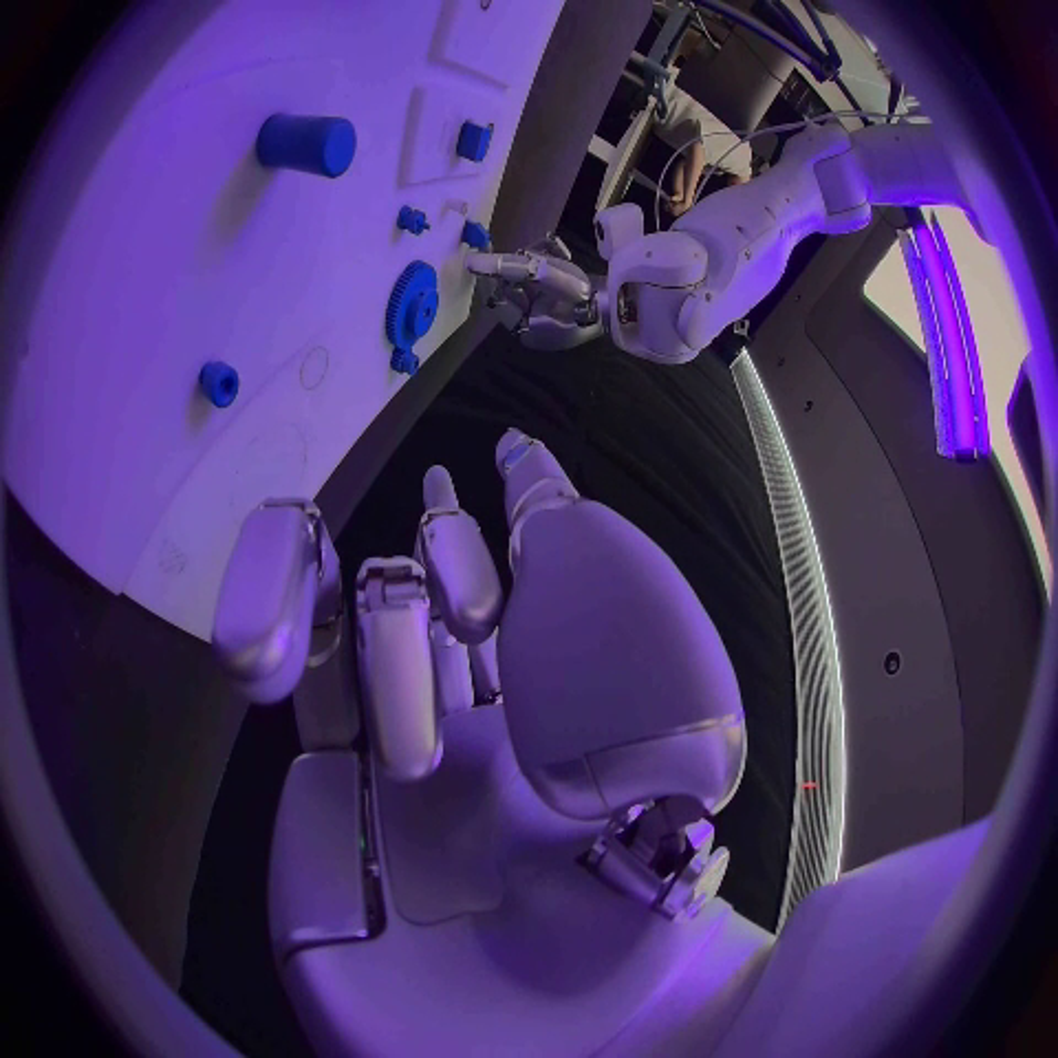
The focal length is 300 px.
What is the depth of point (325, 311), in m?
0.125
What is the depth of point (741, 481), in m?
1.315
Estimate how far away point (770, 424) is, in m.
1.609
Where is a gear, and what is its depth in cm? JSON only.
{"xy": [413, 298], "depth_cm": 19.3}
